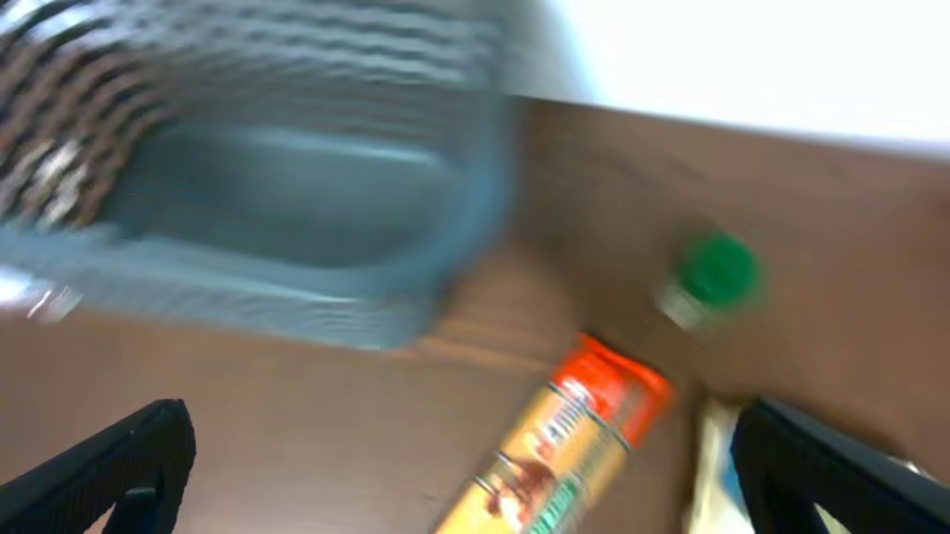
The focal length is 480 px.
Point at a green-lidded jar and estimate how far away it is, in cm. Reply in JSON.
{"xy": [714, 282], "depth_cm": 42.4}
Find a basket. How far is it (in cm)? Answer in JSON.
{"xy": [256, 165], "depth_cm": 51.7}
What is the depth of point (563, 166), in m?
0.571
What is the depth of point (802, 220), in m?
0.549
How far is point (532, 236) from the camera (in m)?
0.531
